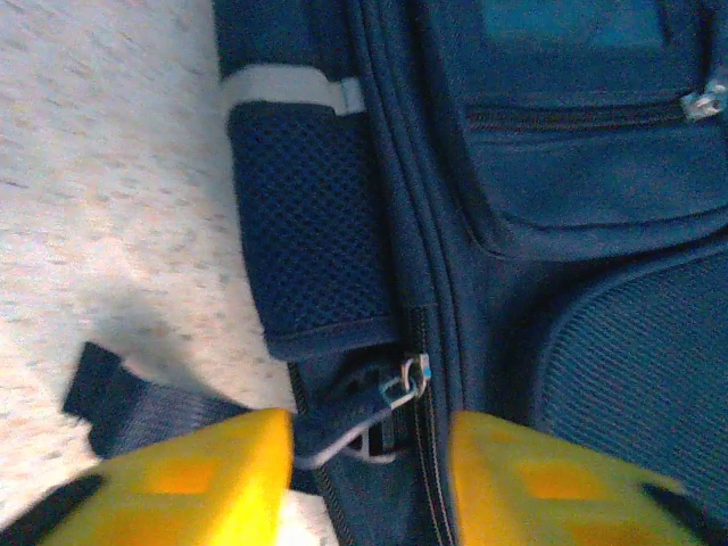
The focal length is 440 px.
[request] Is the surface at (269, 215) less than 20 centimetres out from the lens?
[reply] Yes
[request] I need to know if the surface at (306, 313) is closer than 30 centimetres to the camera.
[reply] Yes
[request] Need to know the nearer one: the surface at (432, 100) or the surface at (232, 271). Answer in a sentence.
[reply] The surface at (432, 100) and the surface at (232, 271) differ in depth, and the closer of them is the surface at (432, 100).
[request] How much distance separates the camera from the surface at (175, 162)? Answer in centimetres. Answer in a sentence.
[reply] Along the camera's viewing axis, the surface at (175, 162) is 16.4 centimetres out.
